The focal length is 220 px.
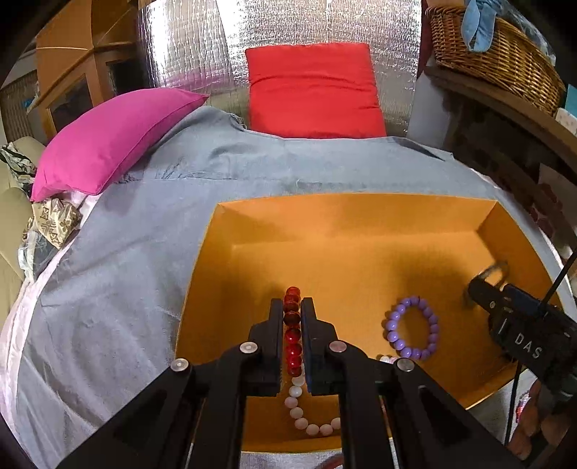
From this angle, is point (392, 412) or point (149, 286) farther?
point (149, 286)

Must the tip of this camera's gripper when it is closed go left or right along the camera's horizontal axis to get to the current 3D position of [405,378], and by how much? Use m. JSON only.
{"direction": "right", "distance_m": 0.037}

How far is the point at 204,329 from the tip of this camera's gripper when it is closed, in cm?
7.2

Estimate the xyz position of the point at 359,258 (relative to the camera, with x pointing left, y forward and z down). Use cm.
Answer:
(-7.4, 22.4, 1.2)

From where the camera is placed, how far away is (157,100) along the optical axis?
32.0 centimetres

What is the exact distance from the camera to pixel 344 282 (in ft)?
0.68

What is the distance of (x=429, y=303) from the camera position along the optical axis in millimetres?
179

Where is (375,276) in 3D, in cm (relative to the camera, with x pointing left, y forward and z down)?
(-8.7, 20.8, 2.9)

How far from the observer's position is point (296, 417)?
124 mm

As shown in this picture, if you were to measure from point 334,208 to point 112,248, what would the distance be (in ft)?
1.04

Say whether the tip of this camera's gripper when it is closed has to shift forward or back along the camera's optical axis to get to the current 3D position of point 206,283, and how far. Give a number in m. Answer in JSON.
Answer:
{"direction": "forward", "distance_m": 0.036}

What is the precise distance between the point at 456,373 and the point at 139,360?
291mm

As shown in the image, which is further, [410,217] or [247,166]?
[247,166]

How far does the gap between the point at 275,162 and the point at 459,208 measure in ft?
0.99

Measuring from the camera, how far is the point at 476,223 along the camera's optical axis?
22.6 centimetres

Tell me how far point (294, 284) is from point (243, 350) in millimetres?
139

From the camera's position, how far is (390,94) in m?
0.61

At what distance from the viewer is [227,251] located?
8.98 inches

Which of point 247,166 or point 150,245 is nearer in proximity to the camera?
point 150,245

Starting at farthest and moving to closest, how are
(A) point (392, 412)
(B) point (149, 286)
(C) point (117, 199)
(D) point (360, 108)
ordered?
(D) point (360, 108) > (C) point (117, 199) > (B) point (149, 286) > (A) point (392, 412)

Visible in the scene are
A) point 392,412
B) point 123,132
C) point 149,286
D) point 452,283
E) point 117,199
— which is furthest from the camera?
point 117,199

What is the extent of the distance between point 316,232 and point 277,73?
58.1 centimetres

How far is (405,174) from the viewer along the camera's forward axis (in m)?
0.35

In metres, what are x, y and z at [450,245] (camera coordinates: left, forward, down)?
(-0.205, 0.226, -0.002)

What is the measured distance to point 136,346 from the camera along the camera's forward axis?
6.56 inches

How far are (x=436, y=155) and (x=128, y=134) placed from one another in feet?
2.13

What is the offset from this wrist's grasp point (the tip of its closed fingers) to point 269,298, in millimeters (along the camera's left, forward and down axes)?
(17, 70, 12)
